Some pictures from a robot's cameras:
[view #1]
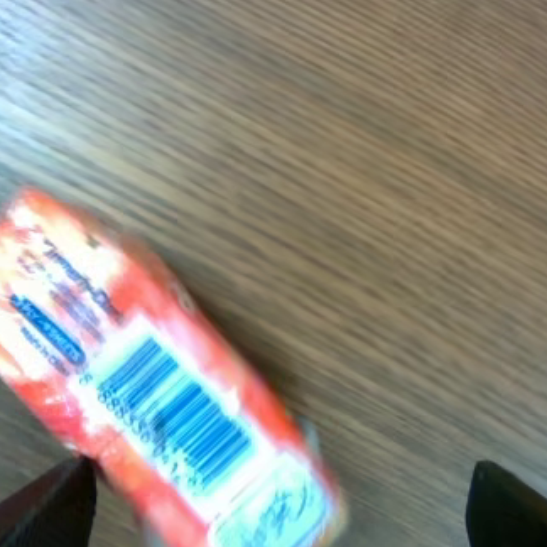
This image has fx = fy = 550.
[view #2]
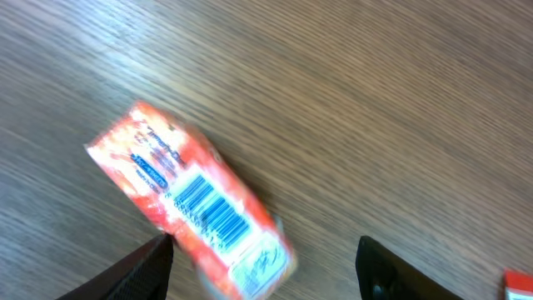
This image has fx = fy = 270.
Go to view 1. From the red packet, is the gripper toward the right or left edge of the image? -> right
